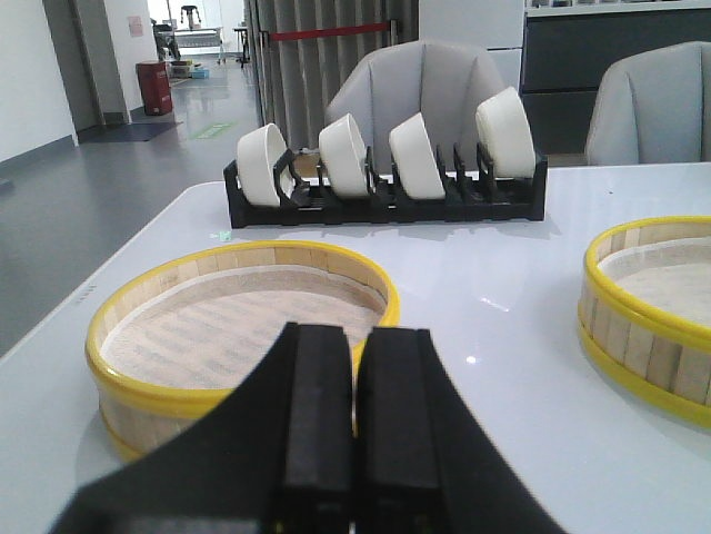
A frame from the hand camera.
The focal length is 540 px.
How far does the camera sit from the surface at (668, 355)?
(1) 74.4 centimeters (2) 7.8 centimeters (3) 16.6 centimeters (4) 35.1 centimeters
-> 4
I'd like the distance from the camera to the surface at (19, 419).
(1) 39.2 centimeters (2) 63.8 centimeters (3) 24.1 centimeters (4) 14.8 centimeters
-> 1
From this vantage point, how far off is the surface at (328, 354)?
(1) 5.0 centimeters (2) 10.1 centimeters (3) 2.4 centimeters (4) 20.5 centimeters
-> 2
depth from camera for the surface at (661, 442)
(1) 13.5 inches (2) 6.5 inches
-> 1
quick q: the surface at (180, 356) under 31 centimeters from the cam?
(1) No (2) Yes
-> 1
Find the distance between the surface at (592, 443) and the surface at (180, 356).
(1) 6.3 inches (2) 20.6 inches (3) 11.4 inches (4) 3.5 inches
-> 3
